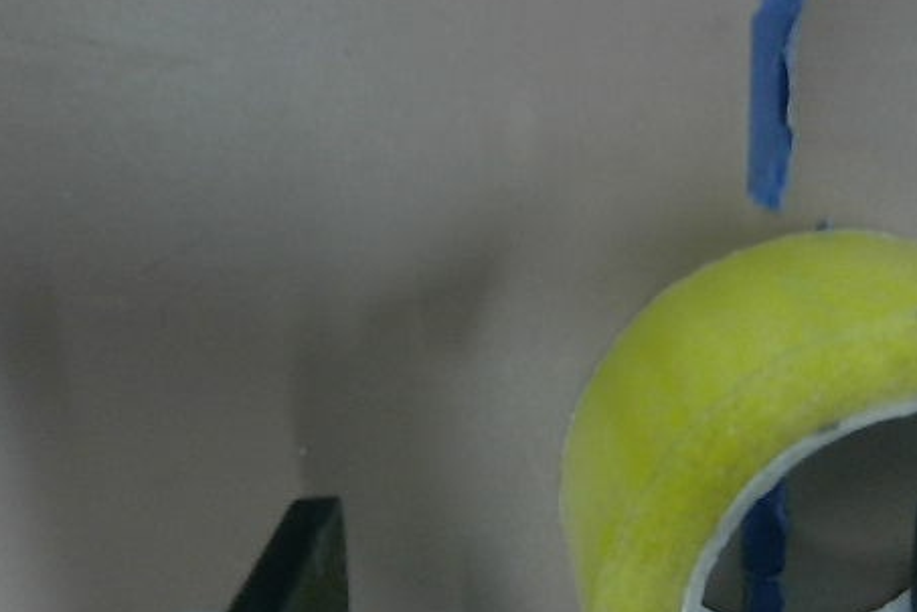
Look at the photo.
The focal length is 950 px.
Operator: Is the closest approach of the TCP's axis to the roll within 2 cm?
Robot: No
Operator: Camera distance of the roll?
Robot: 15 cm
